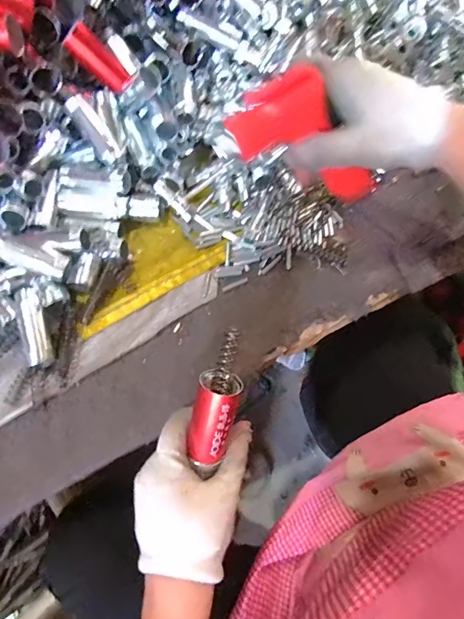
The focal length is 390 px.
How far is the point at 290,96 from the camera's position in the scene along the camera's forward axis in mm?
260

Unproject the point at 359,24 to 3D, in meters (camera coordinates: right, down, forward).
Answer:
(0.138, -0.310, 0.422)

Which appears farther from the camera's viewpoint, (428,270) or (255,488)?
(255,488)

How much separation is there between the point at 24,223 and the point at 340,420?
1.761 ft

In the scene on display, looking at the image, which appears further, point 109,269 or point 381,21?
point 381,21

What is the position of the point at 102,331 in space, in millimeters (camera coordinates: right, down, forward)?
(-129, 22, 386)

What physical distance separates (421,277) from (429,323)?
0.730 ft

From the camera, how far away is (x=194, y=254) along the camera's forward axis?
0.409 meters

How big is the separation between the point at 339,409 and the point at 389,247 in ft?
1.064

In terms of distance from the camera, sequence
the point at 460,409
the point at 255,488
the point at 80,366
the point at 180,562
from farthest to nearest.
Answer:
the point at 255,488
the point at 460,409
the point at 80,366
the point at 180,562

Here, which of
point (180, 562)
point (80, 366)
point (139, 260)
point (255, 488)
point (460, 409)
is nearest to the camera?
point (180, 562)

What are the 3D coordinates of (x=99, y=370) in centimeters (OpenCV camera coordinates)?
(-12.6, 5.8, 36.8)

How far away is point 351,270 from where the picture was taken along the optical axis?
0.399m

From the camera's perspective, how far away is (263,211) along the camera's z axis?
0.411 m

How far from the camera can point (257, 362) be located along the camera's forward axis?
1.173ft

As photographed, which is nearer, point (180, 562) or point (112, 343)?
point (180, 562)

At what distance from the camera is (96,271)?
1.277ft

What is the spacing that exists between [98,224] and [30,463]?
0.786 feet

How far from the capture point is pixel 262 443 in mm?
890

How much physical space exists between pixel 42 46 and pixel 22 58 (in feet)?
0.102

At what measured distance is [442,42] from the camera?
418mm

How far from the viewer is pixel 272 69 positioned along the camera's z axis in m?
0.430

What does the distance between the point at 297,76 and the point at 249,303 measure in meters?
0.204
